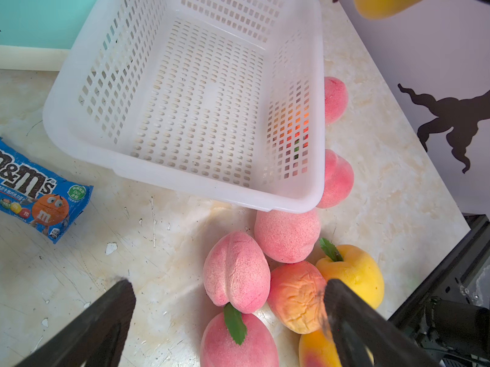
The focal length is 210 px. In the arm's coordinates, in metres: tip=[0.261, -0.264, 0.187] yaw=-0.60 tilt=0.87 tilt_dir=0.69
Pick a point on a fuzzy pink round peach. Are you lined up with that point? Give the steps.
Fuzzy pink round peach: pixel (235, 264)
Where the gripper would land if lowered vertically: (182, 270)
Gap right in the picture ≈ 0.044 m
Gap up in the picture ≈ 0.008 m
Picture right, in the arm's axes = (cos(yaw), sin(yaw)) = (cos(-0.60), sin(-0.60)) = (0.825, -0.565)
Picture up, in the arm's axes = (-sin(yaw), cos(yaw)) = (0.565, 0.825)
Move = gap right × picture right + gap up × picture up = 0.044 × (0.825, -0.565) + 0.008 × (0.565, 0.825) = (0.041, -0.018) m
Target = tip + move = (0.261, -0.264) + (0.041, -0.018) = (0.302, -0.282) m
Distance to move = √(0.041² + (-0.018)²) = 0.045 m
Lined up (within 0.02 m)? 0.045 ≥ 0.02, so no
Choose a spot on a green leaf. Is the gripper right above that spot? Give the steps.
Green leaf: pixel (233, 316)
Where the gripper would land if lowered vertically: (182, 270)
Gap right in the picture ≈ 0.044 m
Gap up in the picture ≈ -0.036 m
Picture right, in the arm's axes = (cos(yaw), sin(yaw)) = (cos(-0.60), sin(-0.60)) = (0.825, -0.565)
Picture up, in the arm's axes = (-sin(yaw), cos(yaw)) = (0.565, 0.825)
Move = gap right × picture right + gap up × picture up = 0.044 × (0.825, -0.565) + (-0.036) × (0.565, 0.825) = (0.016, -0.055) m
Target = tip + move = (0.261, -0.264) + (0.016, -0.055) = (0.277, -0.319) m
Distance to move = √(0.016² + (-0.055)²) = 0.057 m
Lined up (within 0.02 m)? 0.057 ≥ 0.02, so no
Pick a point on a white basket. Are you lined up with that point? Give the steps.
White basket: pixel (186, 97)
Where the gripper would land if lowered vertically: (182, 270)
Gap right in the picture ≈ -0.012 m
Gap up in the picture ≈ 0.230 m
Picture right, in the arm's axes = (cos(yaw), sin(yaw)) = (cos(-0.60), sin(-0.60)) = (0.825, -0.565)
Picture up, in the arm's axes = (-sin(yaw), cos(yaw)) = (0.565, 0.825)
Move = gap right × picture right + gap up × picture up = -0.012 × (0.825, -0.565) + 0.230 × (0.565, 0.825) = (0.120, 0.197) m
Target = tip + move = (0.261, -0.264) + (0.120, 0.197) = (0.381, -0.067) m
Distance to move = √(0.120² + 0.197²) = 0.231 m
Lined up (within 0.02 m)? 0.231 ≥ 0.02, so no
